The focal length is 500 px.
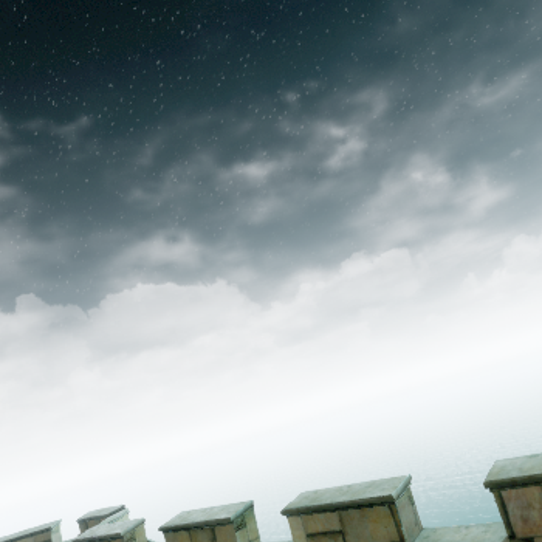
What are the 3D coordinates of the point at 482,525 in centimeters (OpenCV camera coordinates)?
(308, 371, 695)

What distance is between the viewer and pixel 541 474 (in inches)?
235

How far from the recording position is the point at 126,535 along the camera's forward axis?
12.2 m

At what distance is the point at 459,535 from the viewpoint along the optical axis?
6.99 meters

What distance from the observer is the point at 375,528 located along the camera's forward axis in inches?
298

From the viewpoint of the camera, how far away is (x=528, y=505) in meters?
6.10

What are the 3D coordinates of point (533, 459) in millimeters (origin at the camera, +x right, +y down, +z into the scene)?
(3572, 2580, 6438)

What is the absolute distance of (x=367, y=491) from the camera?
788cm

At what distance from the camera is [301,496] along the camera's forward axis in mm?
9055

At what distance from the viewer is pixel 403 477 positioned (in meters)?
7.80

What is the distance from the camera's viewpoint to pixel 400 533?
7.29m
